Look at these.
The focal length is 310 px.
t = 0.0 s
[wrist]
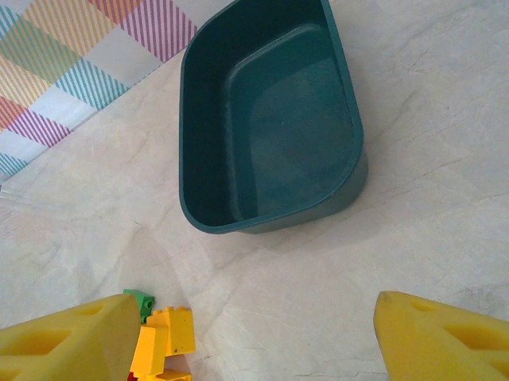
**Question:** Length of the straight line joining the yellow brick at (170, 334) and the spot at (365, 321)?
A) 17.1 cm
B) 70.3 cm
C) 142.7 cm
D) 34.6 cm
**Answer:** A

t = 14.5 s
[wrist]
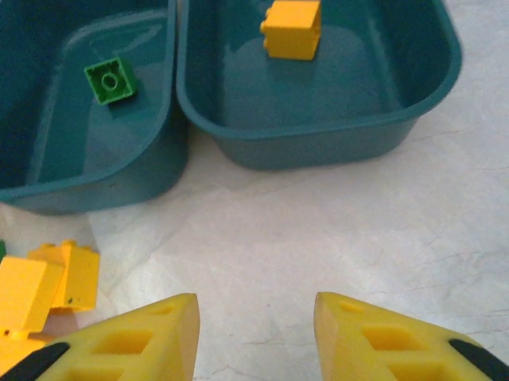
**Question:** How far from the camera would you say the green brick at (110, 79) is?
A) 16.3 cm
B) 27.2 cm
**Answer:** B

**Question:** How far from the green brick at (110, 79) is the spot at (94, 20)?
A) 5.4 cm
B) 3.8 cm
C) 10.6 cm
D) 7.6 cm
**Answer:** C

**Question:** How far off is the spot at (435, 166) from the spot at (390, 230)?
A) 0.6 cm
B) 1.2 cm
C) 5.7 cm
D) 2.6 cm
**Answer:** C

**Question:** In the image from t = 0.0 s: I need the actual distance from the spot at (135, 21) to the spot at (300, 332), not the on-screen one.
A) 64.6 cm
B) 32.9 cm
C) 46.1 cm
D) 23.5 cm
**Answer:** C

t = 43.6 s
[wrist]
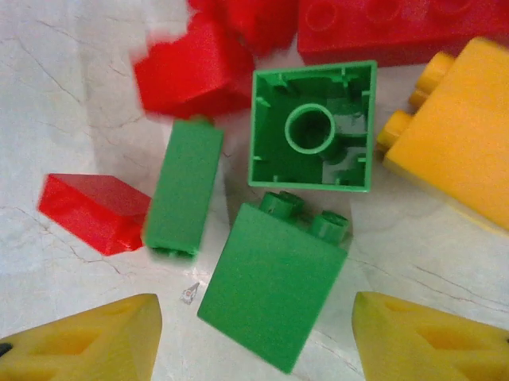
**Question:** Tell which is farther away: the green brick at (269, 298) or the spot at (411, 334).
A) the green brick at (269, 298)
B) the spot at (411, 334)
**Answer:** A

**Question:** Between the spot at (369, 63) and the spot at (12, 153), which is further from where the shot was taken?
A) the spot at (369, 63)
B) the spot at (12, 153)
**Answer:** B

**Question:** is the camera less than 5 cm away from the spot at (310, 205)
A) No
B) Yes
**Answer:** A

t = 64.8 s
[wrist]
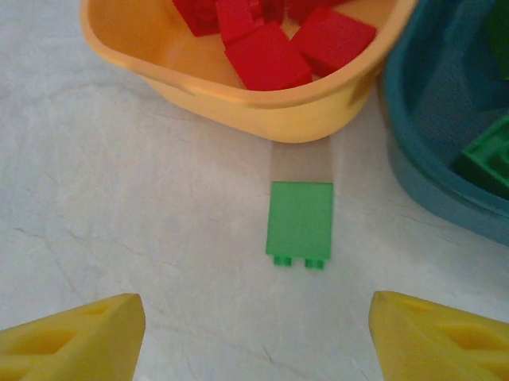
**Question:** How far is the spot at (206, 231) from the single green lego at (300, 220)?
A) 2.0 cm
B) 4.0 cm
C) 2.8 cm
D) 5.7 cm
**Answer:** D

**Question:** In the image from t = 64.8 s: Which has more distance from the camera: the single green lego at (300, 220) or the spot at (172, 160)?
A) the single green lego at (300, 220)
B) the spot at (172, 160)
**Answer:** B

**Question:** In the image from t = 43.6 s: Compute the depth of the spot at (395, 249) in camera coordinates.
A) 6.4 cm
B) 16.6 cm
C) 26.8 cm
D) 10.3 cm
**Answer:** D

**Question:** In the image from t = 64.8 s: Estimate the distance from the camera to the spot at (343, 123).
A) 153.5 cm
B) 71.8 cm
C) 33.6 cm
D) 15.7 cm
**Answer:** D

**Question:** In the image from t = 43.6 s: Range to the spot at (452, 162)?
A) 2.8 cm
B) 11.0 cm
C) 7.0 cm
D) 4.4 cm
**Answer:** C

